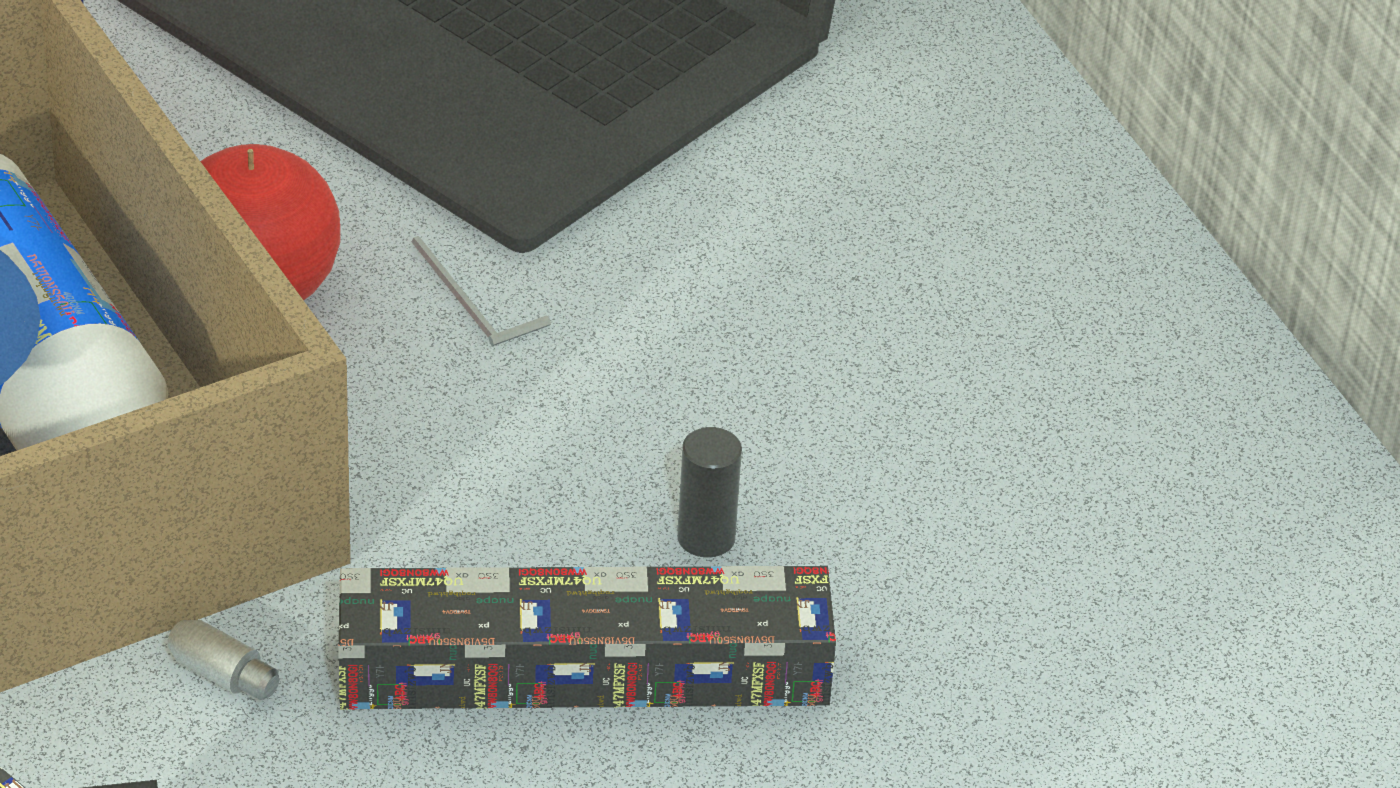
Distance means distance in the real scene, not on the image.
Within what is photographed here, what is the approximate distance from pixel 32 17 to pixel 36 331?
202 millimetres

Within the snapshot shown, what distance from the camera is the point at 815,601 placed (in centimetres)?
167.8

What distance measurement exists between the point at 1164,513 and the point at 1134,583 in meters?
0.047

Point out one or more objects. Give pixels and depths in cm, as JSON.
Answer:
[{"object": "plug", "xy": [222, 659], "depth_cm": 166.9}, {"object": "hex key", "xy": [470, 305], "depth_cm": 185.6}]

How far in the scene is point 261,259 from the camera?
5.572 feet

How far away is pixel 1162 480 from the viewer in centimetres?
179.8

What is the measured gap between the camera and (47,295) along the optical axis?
1.741m

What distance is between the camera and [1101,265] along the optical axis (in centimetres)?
190.3

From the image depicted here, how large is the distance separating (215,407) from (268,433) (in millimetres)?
34

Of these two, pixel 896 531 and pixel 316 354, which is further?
pixel 896 531

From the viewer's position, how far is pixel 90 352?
1716 mm

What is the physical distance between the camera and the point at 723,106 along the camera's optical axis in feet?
6.433

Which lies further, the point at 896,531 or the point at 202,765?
the point at 896,531

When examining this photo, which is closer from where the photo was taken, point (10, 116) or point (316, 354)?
point (316, 354)

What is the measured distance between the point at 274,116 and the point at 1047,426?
41.5 cm

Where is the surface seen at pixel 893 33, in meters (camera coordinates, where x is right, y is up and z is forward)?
(0.097, 0.181, 2.026)

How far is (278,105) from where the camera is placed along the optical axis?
1.962 metres

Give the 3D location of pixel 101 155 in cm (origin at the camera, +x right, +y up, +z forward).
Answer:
(-27.1, 10.8, 183.0)
